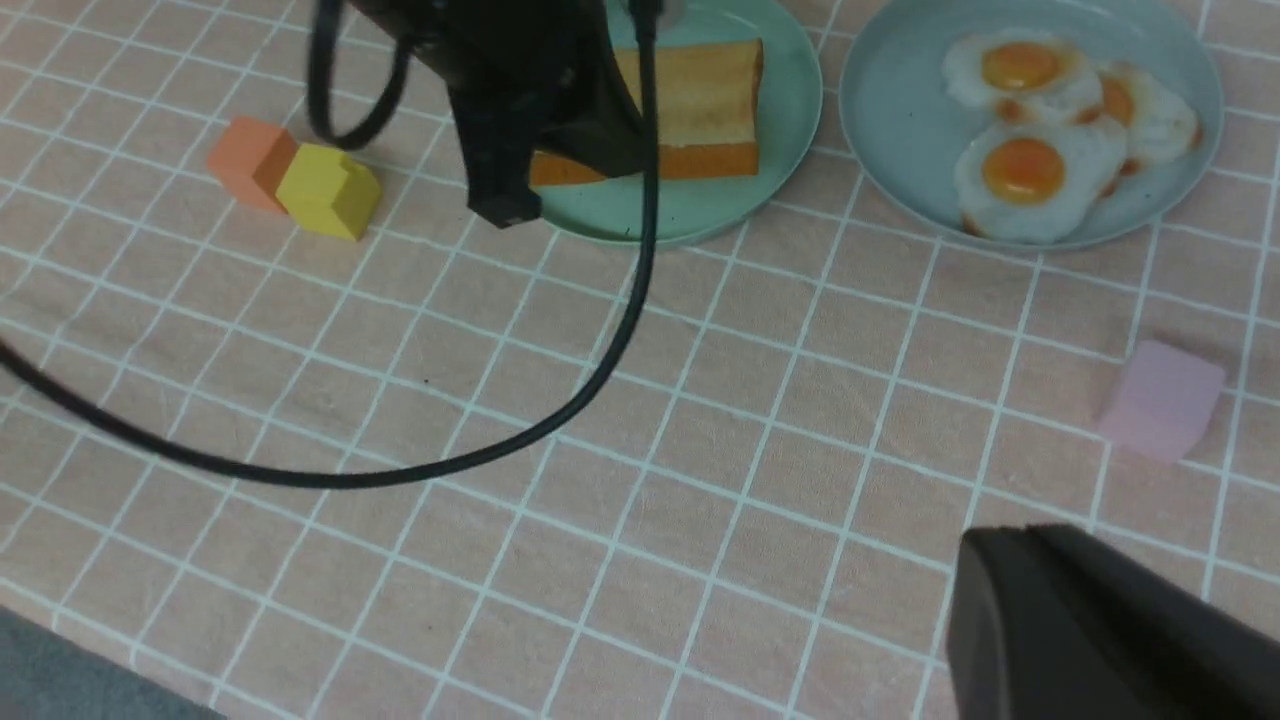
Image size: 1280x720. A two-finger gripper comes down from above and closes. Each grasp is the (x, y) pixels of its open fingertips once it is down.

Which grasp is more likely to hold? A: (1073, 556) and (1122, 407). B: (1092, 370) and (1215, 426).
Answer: B

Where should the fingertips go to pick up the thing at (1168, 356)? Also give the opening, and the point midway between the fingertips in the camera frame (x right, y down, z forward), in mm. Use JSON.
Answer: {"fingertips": [[1080, 383], [1216, 438]], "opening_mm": 58, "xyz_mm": [213, 15, 398]}

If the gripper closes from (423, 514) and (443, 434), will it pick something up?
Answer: Yes

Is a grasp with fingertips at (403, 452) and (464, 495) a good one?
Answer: No

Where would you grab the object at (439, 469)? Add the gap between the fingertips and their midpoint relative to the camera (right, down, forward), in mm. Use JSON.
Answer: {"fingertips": [[416, 505], [417, 449]], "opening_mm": 28, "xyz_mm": [-116, 48, 436]}

